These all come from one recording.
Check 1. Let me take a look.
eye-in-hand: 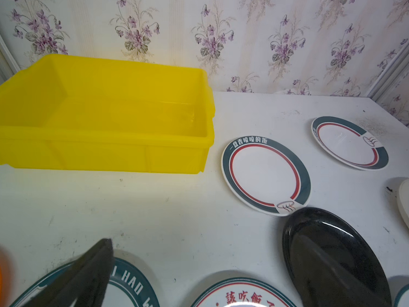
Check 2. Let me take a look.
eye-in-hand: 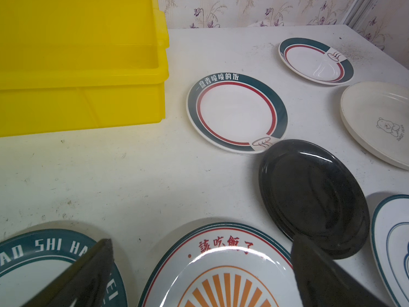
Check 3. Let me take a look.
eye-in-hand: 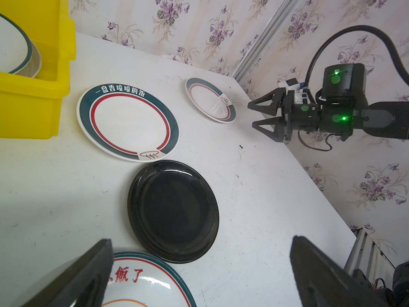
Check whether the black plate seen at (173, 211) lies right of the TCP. no
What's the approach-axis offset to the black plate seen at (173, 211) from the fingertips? approx. 151 mm
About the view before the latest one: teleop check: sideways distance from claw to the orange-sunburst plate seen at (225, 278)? 25 mm to the right
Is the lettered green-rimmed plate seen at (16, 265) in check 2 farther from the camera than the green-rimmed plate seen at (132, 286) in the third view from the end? no
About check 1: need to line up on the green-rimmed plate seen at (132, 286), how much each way 86 mm to the left / 160 mm down
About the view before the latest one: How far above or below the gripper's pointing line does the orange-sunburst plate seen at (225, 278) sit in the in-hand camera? 120 mm down
